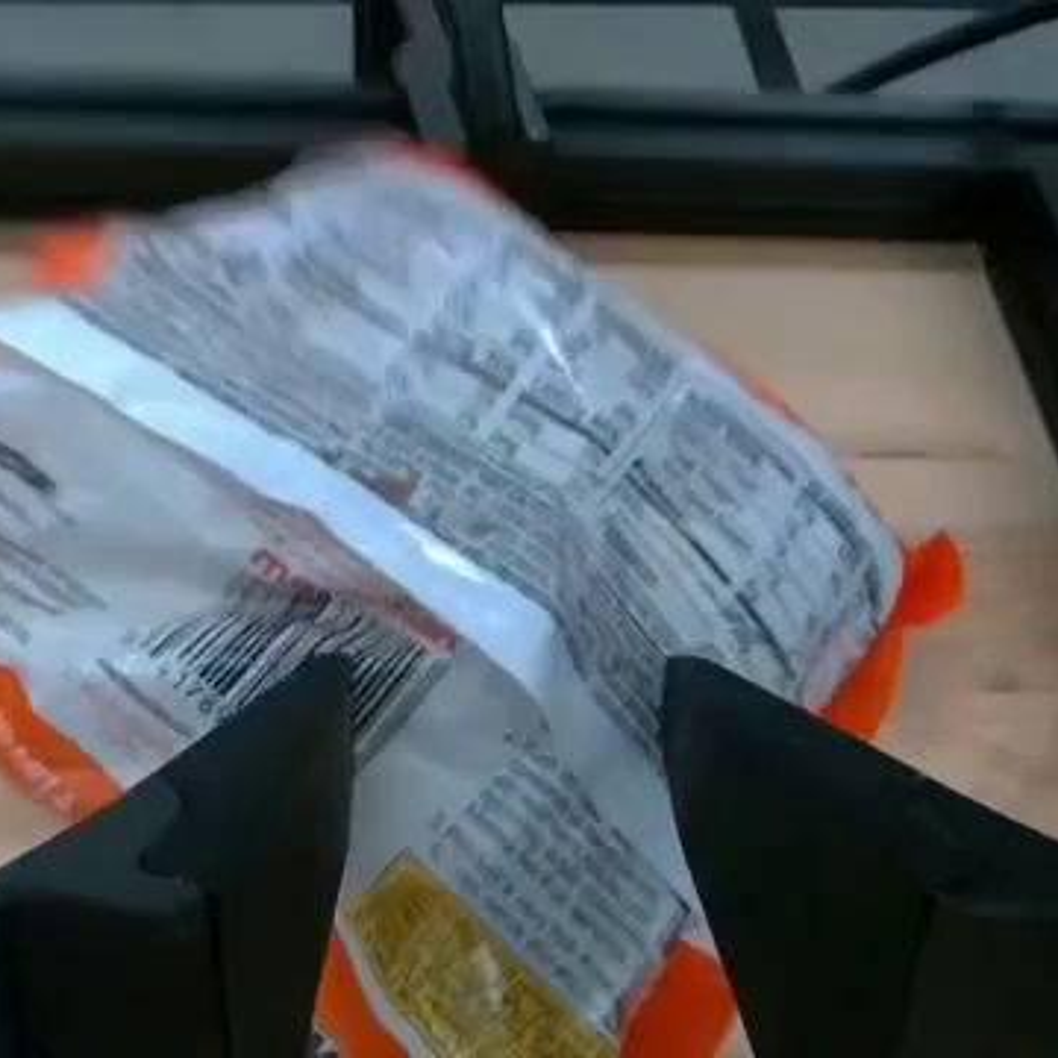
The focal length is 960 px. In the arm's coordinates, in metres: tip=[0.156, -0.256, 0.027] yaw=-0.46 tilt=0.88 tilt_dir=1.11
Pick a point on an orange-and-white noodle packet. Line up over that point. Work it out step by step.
Orange-and-white noodle packet: pixel (383, 559)
Where the gripper would land: (510, 718)
Error right in the picture ≈ -0.015 m
Error up in the picture ≈ 0.017 m
Picture right, in the arm's axes = (cos(yaw), sin(yaw)) = (cos(-0.46), sin(-0.46)) = (0.896, -0.444)
Picture up, in the arm's axes = (-sin(yaw), cos(yaw)) = (0.444, 0.896)
Move = error right × picture right + error up × picture up = -0.015 × (0.896, -0.444) + 0.017 × (0.444, 0.896) = (-0.006, 0.022) m
Goal = tip + move = (0.156, -0.256) + (-0.006, 0.022) = (0.150, -0.234) m
Length of the move = √((-0.006)² + 0.022²) = 0.023 m
Lined up to begin with (within 0.02 m)? 0.023 ≥ 0.02, so no
